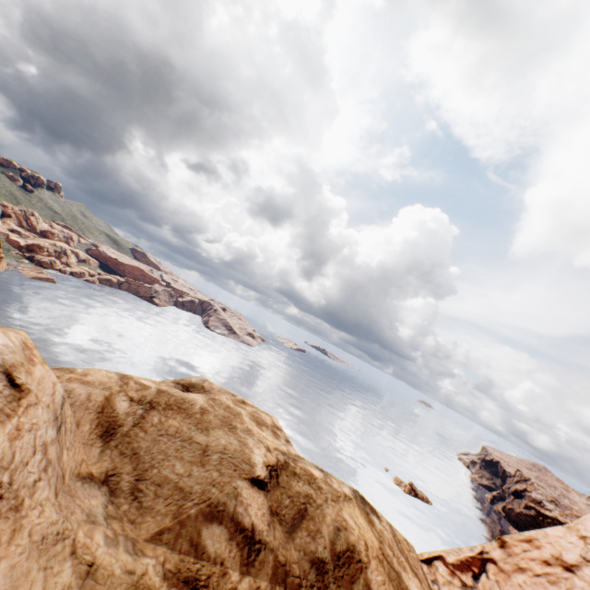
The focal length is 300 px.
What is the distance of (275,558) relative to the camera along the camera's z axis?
2986 mm

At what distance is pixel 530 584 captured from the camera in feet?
139

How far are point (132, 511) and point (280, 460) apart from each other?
1913mm

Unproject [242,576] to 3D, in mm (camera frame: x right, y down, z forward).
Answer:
(-490, 2651, 2777)

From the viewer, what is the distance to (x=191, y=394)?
507 centimetres

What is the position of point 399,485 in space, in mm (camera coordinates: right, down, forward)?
(27998, 50939, 78938)

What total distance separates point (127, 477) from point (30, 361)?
163 centimetres

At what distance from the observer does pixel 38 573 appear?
1889 millimetres

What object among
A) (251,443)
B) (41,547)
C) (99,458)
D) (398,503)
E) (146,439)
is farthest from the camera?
(398,503)

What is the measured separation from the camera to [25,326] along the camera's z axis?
213 feet

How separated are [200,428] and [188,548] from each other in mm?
1683

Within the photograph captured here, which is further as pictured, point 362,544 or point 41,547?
point 362,544

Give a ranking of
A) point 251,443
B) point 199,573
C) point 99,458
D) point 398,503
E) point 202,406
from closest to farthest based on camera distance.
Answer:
point 199,573 < point 99,458 < point 251,443 < point 202,406 < point 398,503

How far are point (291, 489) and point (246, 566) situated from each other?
3.34 ft

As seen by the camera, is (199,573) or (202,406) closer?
(199,573)

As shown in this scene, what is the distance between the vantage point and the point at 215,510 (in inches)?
123

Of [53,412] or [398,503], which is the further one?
[398,503]

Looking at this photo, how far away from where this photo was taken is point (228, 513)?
3.15 metres

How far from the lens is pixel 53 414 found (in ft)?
9.05

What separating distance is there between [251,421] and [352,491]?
1.86 meters

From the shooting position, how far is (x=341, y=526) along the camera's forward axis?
138 inches

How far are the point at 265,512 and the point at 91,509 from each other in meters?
1.72

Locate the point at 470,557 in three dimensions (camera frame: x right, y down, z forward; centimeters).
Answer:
(2952, 4409, 4959)
